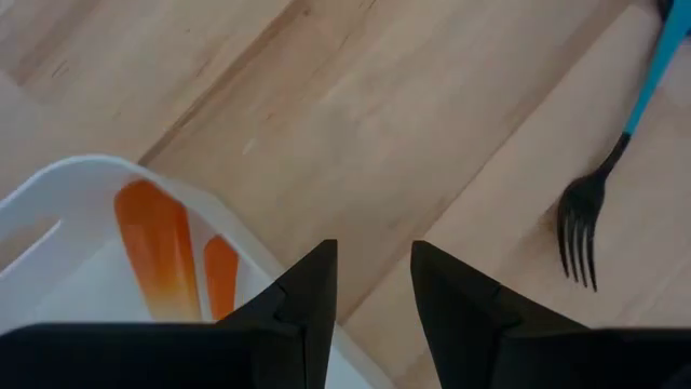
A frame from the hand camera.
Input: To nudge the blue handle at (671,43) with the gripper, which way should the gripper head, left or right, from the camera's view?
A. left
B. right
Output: B
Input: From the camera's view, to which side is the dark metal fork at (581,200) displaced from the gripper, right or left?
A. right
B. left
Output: A
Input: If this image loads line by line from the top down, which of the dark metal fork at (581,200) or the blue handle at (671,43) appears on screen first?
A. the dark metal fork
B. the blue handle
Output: B
